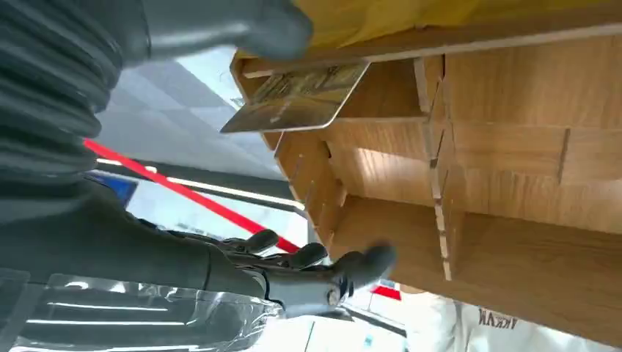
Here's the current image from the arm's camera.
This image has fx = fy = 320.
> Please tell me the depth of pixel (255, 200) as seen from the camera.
368.3cm.
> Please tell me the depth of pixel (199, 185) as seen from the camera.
392.6cm.
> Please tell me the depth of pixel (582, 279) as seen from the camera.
17.5cm.
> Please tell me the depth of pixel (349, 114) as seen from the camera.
15.0cm.
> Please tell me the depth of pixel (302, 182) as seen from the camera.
22.8cm.
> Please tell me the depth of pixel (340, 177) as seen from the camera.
26.1cm.
